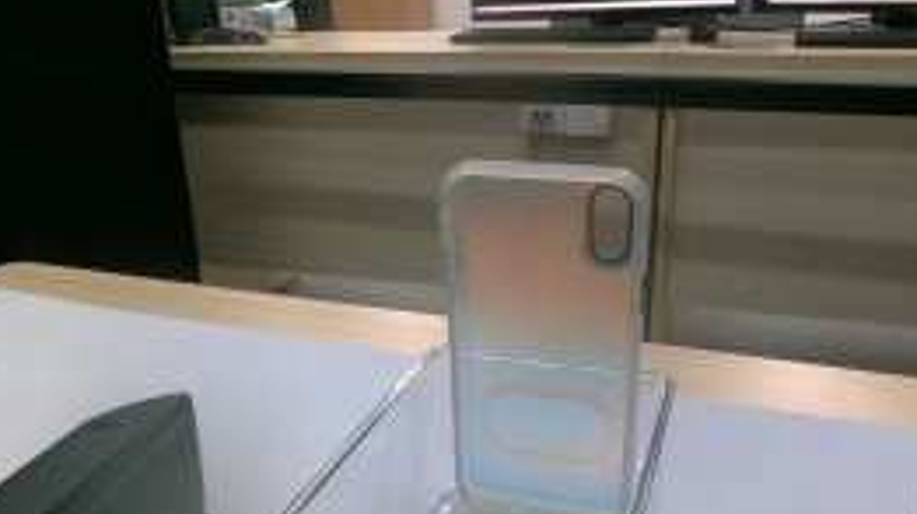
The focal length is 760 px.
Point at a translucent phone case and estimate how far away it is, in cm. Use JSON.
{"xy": [544, 222], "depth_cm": 26.7}
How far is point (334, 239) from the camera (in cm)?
172.3
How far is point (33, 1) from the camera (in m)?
1.250
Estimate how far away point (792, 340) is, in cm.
178.2
